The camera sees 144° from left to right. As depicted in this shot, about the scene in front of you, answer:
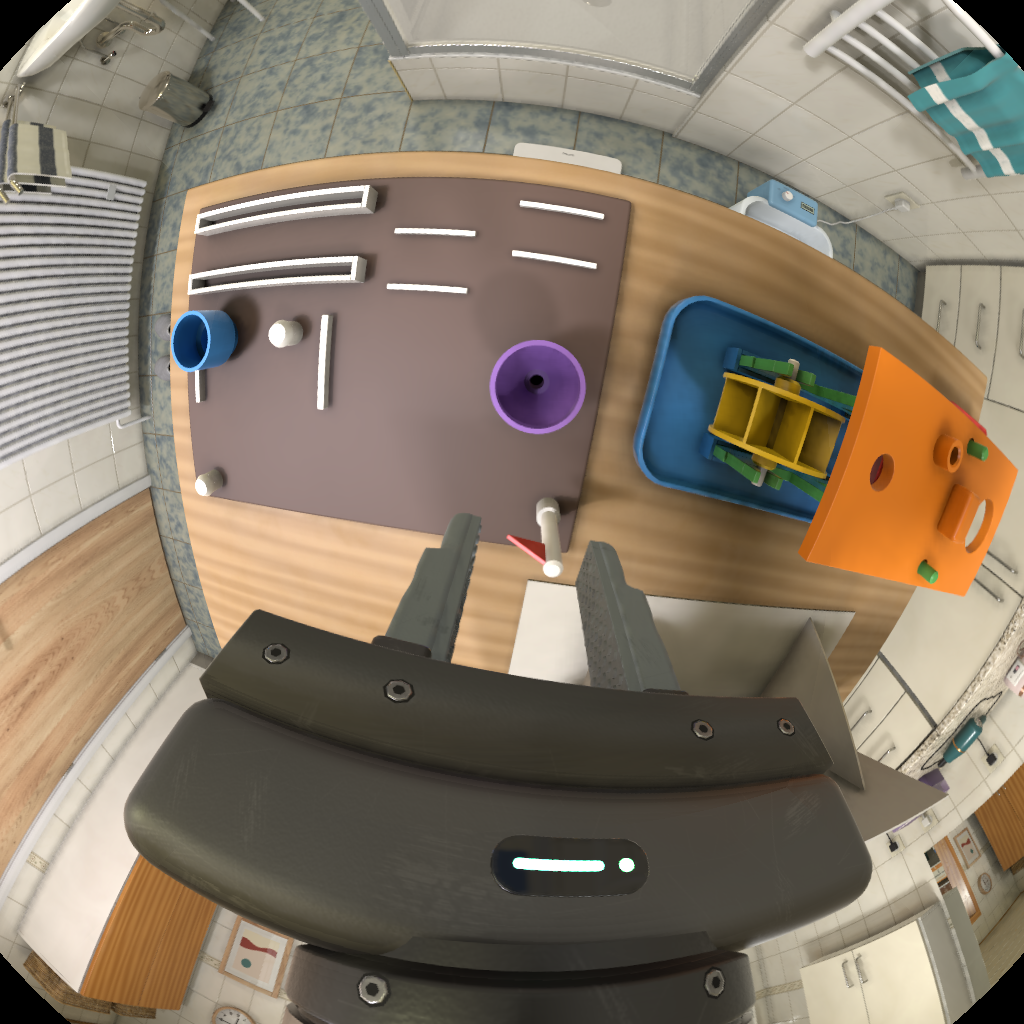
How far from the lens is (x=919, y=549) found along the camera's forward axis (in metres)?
0.137

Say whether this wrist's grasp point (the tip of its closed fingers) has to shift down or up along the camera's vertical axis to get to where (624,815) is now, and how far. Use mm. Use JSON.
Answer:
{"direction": "down", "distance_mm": 25}

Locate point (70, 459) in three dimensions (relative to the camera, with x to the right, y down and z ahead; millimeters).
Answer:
(-1568, -186, 821)

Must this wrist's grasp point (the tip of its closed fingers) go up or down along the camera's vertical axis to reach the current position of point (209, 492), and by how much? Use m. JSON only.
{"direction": "up", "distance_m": 0.033}

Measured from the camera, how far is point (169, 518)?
134.9cm

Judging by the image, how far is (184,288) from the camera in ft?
0.848

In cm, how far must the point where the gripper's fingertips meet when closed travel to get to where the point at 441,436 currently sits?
18.1

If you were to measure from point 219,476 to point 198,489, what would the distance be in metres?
0.026

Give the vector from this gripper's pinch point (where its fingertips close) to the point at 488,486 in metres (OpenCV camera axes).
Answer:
(-0.025, -0.035, 0.170)

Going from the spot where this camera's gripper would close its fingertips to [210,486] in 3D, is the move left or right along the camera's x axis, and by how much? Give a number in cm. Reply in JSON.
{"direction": "left", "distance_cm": 29.1}

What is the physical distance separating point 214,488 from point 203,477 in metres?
0.016

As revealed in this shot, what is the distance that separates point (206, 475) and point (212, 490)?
1.6 centimetres

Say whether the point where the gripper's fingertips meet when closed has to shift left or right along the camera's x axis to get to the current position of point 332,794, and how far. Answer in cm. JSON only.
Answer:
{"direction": "left", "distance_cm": 2.8}

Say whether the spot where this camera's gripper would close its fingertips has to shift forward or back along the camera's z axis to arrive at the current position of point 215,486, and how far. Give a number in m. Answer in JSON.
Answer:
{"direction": "forward", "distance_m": 0.166}

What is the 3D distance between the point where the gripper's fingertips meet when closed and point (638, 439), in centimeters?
17.6

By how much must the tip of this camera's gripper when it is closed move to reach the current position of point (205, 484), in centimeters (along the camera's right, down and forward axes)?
(-29.3, -4.0, 15.3)

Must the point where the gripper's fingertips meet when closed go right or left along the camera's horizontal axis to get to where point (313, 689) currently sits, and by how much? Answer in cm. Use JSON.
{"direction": "left", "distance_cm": 3.6}

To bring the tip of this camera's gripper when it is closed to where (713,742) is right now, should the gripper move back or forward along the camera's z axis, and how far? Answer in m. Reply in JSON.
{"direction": "back", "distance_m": 0.097}

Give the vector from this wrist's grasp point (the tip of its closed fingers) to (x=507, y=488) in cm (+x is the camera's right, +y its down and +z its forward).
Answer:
(-1.0, -3.3, 17.0)

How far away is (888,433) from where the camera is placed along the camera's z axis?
116mm
